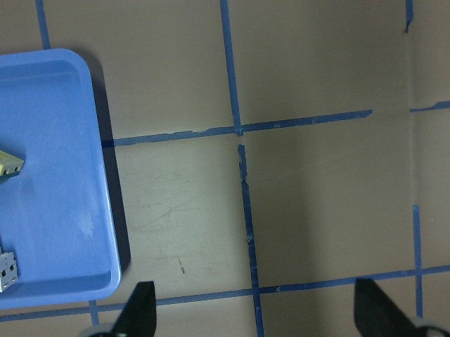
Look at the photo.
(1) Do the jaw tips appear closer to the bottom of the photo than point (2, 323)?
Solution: No.
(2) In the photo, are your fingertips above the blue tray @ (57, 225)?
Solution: No.
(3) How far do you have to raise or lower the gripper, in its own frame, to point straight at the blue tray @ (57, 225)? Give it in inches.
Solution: 2.1in down.
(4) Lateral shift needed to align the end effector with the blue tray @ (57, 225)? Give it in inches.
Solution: 10.0in left.
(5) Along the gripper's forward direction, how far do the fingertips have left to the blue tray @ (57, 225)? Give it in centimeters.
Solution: 29.1cm.
